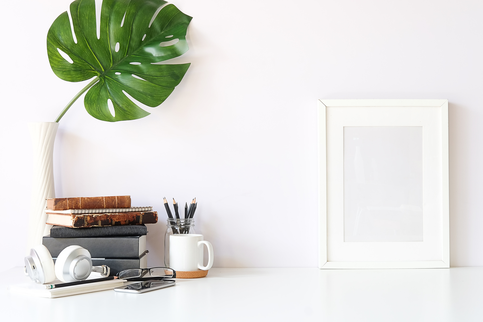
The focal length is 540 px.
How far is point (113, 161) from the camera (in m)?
1.523
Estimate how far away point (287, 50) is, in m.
1.522
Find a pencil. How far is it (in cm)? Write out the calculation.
Location: (79, 282)
Edge pixels: (45, 287), (117, 277)
Span in the image = sqrt((117 - 45)^2 + (287 - 277)^2) = 73 px
Real span: about 15.6 cm
Distance = focal length * real span / span in the image = 540 * 15.6 / 73 = 115.4 cm
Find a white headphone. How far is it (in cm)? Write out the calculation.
Location: (63, 265)
Edge pixels: (25, 264), (108, 268)
Span in the image = sqrt((108 - 25)^2 + (268 - 264)^2) = 83 px
Real span: about 18.4 cm
Distance = focal length * real span / span in the image = 540 * 18.4 / 83 = 119.7 cm
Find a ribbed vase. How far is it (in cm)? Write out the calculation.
Location: (41, 179)
Edge pixels: (35, 245), (45, 121)
Span in the image = sqrt((45 - 35)^2 + (245 - 121)^2) = 124 px
Real span: about 33.3 cm
Distance = focal length * real span / span in the image = 540 * 33.3 / 124 = 145.0 cm
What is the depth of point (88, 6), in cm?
147.9
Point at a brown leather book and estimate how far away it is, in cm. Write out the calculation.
Location: (102, 219)
Edge pixels: (47, 220), (157, 217)
Span in the image = sqrt((157 - 47)^2 + (220 - 217)^2) = 110 px
Real span: about 27.4 cm
Distance = focal length * real span / span in the image = 540 * 27.4 / 110 = 134.5 cm
